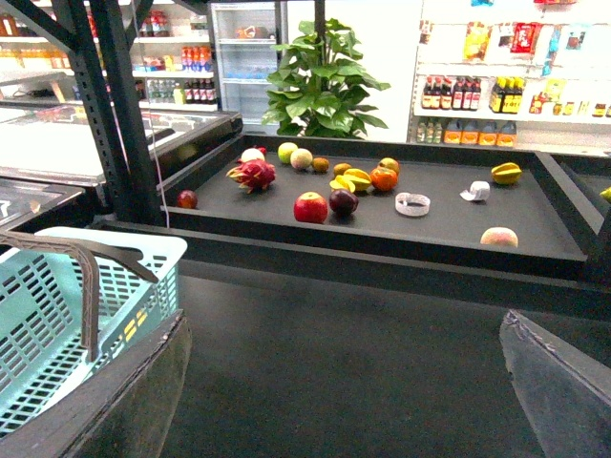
For alignment with the basket at pixel [38, 324], the direction of travel is left.
